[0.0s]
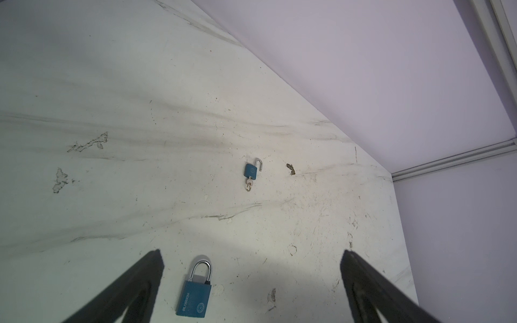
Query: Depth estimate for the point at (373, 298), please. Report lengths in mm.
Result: 73
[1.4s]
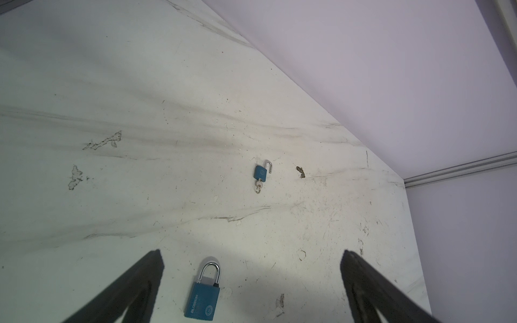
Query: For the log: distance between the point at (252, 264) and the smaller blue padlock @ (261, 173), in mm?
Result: 149
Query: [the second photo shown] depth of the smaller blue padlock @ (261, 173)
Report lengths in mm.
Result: 360
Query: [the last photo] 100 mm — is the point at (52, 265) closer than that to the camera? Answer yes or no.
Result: No
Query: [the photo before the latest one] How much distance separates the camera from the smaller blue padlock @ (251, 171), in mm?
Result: 366
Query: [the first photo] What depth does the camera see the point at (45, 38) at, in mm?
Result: 255
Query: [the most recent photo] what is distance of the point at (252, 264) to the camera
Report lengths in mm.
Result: 300
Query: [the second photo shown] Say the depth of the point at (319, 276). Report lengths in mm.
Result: 365
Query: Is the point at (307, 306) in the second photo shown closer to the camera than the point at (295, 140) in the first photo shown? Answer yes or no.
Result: Yes
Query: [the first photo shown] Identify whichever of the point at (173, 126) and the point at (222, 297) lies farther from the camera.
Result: point at (173, 126)
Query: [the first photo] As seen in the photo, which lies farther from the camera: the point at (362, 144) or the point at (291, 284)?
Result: point at (362, 144)
